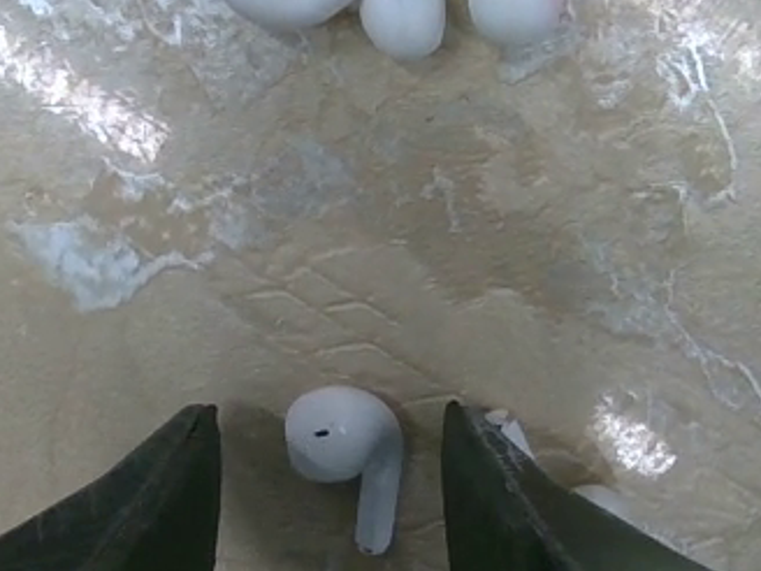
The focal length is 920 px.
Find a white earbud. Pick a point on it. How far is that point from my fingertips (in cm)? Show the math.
Where the fingertips would meet: pixel (329, 425), depth ≈ 14.9 cm
White earbud: pixel (344, 435), depth ≈ 14.9 cm
Forward = object depth - fingertip depth = 14.9 - 14.9 = 0.0 cm
Right of the fingertips ≈ 0.2 cm
Down from the fingertips ≈ 0.2 cm
Straight-line distance = √(forward² + right² + down²) = √(0.0² + 0.2² + 0.2²) = 0.3 cm
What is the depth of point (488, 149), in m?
0.138
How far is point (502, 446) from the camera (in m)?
0.122
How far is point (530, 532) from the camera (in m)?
0.091
